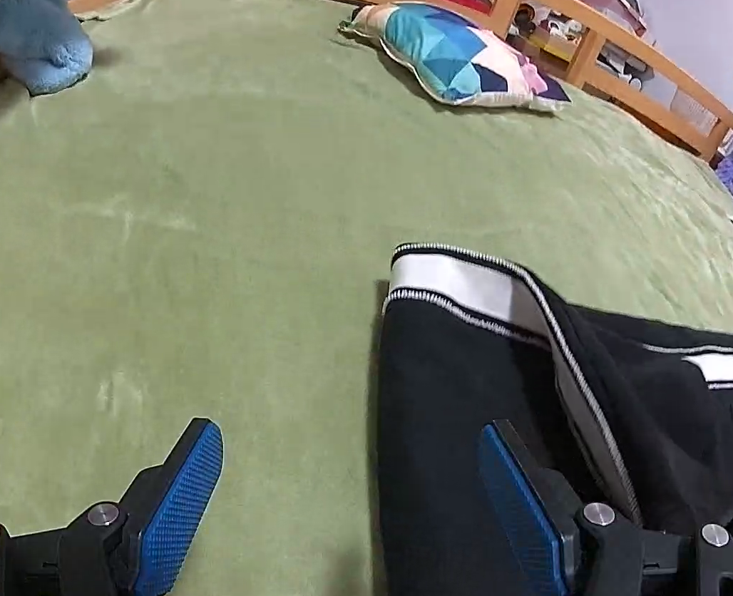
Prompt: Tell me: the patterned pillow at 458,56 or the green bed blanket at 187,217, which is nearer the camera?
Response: green bed blanket

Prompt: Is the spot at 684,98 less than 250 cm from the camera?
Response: Yes

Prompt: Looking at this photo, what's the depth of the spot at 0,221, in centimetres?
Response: 24.4

